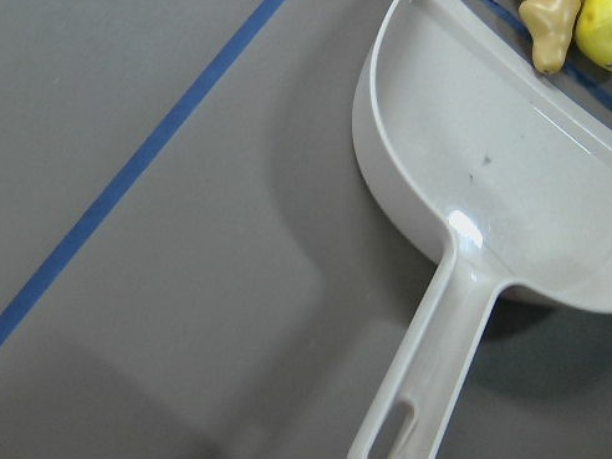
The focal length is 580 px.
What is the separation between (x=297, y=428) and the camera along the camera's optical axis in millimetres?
304

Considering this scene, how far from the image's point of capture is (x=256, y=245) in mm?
320

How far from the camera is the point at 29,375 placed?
0.274 m

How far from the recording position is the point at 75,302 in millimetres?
287

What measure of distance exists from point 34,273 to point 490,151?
277 mm

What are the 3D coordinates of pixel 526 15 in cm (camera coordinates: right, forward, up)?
(14.2, 38.8, 13.8)

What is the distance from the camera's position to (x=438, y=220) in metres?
0.292

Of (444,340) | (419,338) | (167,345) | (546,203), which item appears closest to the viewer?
(419,338)

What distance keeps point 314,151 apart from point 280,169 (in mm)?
24

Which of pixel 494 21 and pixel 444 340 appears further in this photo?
pixel 494 21

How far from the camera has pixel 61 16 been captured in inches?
12.47

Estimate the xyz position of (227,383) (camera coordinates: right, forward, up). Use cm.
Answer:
(-4.1, 29.9, -8.1)

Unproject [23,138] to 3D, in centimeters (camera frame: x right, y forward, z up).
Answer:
(-14.8, 29.7, 4.8)

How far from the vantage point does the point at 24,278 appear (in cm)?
28.3

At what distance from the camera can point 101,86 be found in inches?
12.40

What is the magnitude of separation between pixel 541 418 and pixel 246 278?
19.2 cm

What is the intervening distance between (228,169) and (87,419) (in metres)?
0.151

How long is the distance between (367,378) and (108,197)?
0.172m

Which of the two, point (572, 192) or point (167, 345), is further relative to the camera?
point (572, 192)

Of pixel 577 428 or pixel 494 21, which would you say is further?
pixel 494 21

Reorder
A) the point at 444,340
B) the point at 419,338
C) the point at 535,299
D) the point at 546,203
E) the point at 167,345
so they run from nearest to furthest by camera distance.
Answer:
1. the point at 419,338
2. the point at 444,340
3. the point at 167,345
4. the point at 535,299
5. the point at 546,203

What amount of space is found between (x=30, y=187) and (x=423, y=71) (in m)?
0.243

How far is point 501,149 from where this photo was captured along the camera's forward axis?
376 millimetres
